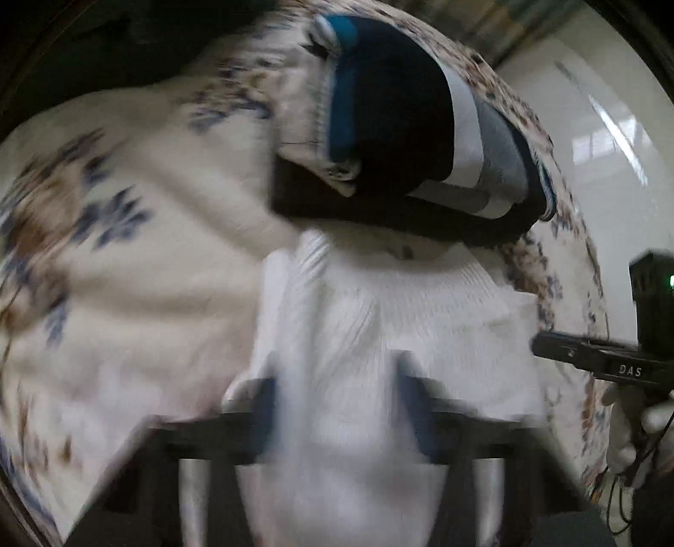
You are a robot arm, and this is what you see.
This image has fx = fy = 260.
Query: Checking: how far is the spot at pixel (x=531, y=159) from my camera right now? [inches] Just the number.
Result: 8.5
Query: Need the closer of the spot at pixel (x=467, y=150) and the spot at pixel (x=411, y=249) to the camera.
Result: spot at pixel (x=467, y=150)
Query: How far does the spot at pixel (x=484, y=256) lie from the point of view of this shot? [inches] Just the number.
Result: 10.7
Query: Give the depth of the spot at pixel (x=169, y=374) relative to the camera. [inches] Just the number.
Result: 4.9
Query: Estimate depth: the spot at pixel (x=442, y=198). [inches] Just the number.
Result: 7.4
